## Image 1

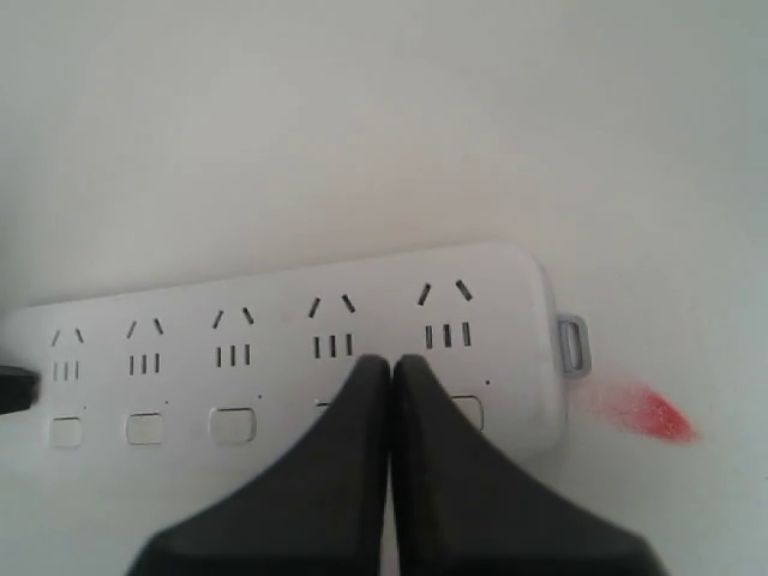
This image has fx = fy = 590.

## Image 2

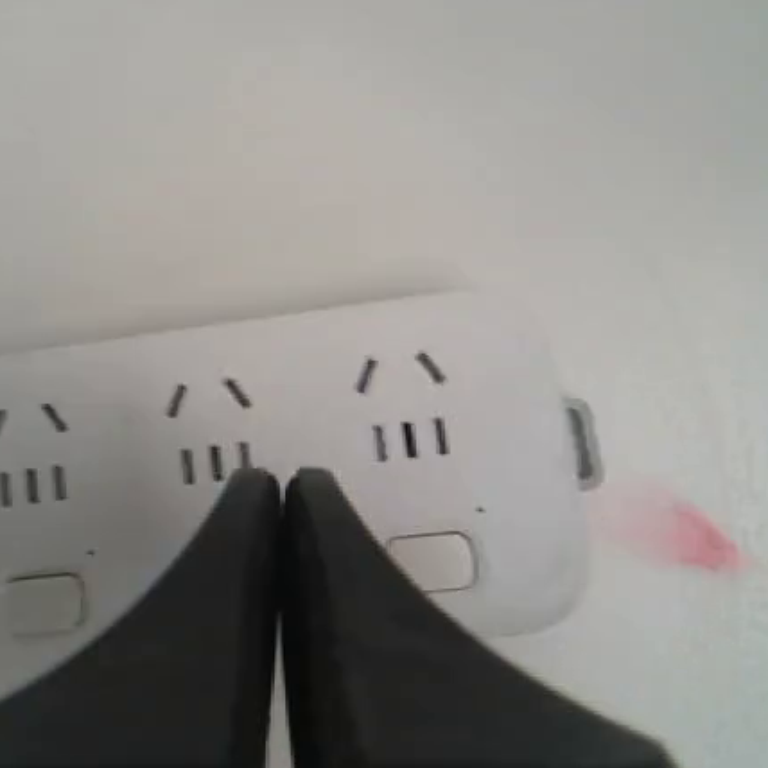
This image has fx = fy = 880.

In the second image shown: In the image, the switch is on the left.
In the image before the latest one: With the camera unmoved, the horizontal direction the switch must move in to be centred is right.
